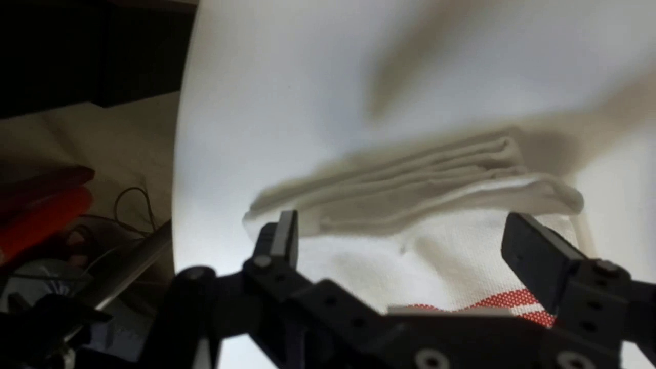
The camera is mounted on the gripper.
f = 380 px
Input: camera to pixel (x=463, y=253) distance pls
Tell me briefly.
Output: Close to 184 mm.
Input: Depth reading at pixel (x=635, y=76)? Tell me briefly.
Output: Looks like 154 mm.
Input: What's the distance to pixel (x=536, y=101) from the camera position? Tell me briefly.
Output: 165 mm or so.
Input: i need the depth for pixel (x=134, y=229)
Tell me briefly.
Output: It's about 1218 mm away.
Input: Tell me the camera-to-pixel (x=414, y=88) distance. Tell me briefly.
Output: Estimated at 172 mm.
